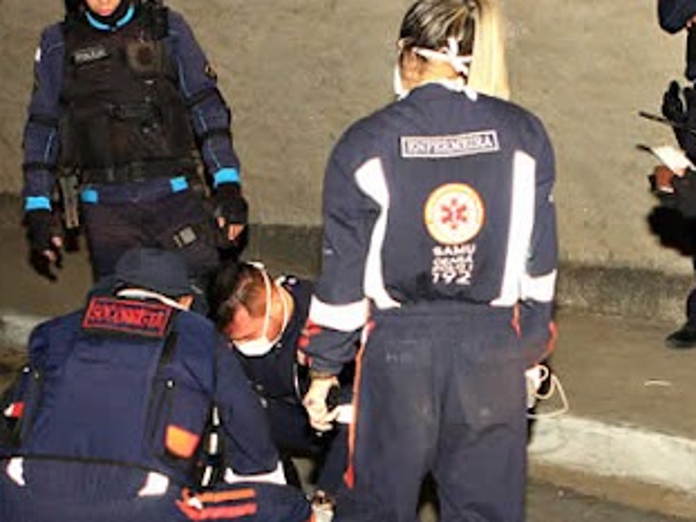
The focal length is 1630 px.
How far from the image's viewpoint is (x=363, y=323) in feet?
14.5

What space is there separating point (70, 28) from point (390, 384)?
289cm

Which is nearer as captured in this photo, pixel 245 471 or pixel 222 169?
pixel 245 471

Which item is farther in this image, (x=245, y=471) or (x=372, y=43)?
(x=372, y=43)

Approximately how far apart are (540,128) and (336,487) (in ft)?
5.14

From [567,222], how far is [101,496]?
14.2 ft

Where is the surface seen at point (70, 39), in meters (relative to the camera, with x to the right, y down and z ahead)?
(-1.12, -0.90, 6.67)

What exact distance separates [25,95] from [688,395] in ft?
18.5

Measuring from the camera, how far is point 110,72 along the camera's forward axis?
261 inches

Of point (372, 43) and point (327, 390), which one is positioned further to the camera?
point (372, 43)

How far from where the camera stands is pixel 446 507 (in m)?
4.55

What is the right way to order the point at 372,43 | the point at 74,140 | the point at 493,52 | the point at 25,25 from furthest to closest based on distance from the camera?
the point at 25,25
the point at 372,43
the point at 74,140
the point at 493,52

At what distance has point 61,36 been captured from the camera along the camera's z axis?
6.69m

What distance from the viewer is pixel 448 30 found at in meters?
4.36

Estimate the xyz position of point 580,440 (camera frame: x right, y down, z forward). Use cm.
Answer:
(97, 75, 675)

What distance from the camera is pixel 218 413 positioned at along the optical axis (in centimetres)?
484

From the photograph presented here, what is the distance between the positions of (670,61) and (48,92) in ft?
9.98

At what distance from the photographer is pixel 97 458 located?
4.67 m

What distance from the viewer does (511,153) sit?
4.36 metres

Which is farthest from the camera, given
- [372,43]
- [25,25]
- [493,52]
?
[25,25]

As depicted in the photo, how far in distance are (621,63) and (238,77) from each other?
2.60 m

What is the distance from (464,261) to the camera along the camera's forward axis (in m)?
4.33

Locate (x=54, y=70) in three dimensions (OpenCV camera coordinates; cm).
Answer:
(-119, -77, 671)
